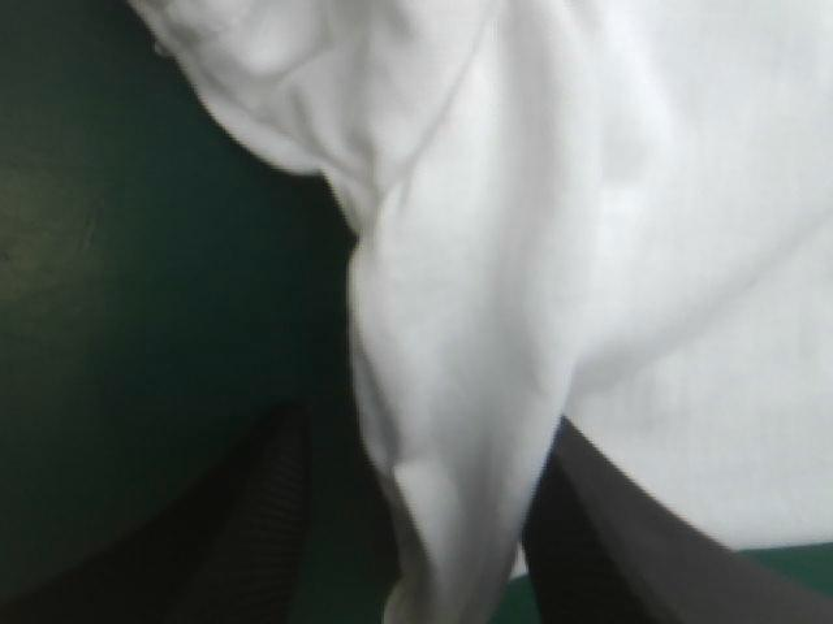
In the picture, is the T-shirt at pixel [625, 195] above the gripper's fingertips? Yes.
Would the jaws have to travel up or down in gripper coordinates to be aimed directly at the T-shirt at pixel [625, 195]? To aim directly at the T-shirt at pixel [625, 195], the end effector must shift, in its own frame, up.
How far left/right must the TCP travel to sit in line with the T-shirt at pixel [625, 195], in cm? For the T-shirt at pixel [625, 195]: 3.4 centimeters to the right.
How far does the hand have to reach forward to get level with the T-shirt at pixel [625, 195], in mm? It's 5 millimeters.
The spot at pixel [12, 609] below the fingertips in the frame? Yes.
